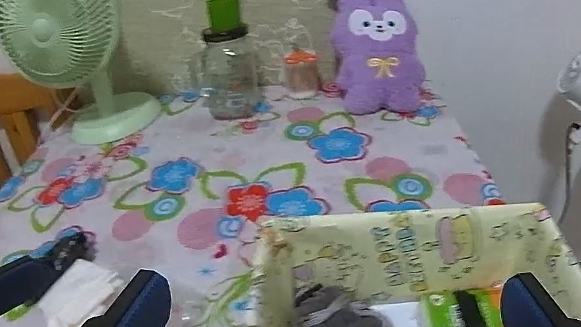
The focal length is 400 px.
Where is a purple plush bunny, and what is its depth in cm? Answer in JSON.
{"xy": [379, 58], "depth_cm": 58.0}
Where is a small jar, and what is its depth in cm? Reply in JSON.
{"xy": [301, 74], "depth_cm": 63.9}
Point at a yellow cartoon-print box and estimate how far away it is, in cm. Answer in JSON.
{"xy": [468, 236], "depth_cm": 25.9}
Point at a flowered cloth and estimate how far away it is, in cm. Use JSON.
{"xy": [234, 171], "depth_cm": 48.4}
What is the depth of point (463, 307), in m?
0.263
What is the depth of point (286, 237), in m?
0.253
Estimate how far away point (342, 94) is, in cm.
66.9
